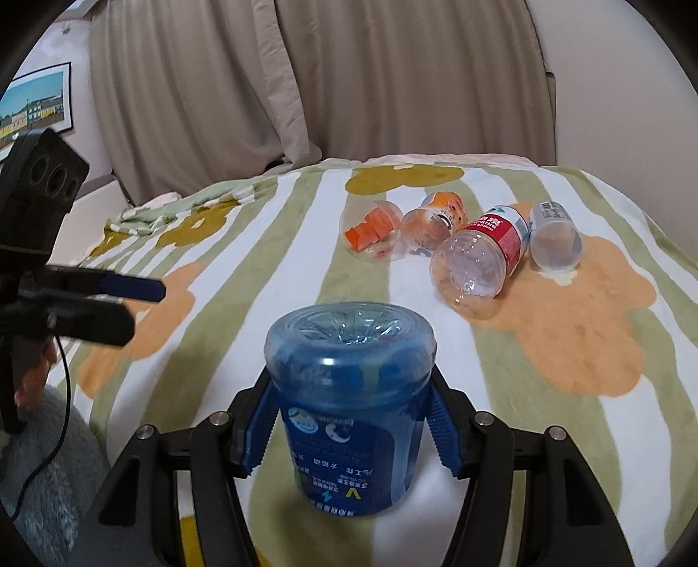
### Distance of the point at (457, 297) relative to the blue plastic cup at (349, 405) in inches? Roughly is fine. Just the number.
6

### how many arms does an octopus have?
An octopus has eight arms.

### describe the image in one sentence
A black gripper holds an upside-down blue plastic bottle over a bed with a striped floral cover, with several clear containers lying further back and another gripper at the left.

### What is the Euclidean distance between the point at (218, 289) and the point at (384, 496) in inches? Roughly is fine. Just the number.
11

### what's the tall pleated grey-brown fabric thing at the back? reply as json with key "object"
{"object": "curtain"}

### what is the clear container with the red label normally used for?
holding drinks

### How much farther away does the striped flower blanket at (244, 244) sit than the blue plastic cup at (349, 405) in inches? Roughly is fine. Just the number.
12

